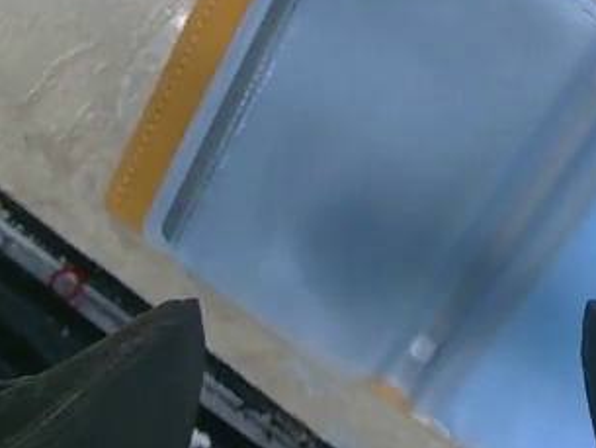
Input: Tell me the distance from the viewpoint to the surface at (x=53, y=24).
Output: 20.1 cm
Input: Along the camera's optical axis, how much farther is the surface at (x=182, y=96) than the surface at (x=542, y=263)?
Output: 2.7 cm
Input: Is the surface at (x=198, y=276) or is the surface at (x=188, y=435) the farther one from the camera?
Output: the surface at (x=198, y=276)
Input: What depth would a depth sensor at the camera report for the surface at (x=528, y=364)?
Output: 17.3 cm
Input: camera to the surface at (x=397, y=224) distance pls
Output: 17.6 cm
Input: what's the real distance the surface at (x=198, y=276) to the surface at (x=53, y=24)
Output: 6.7 cm
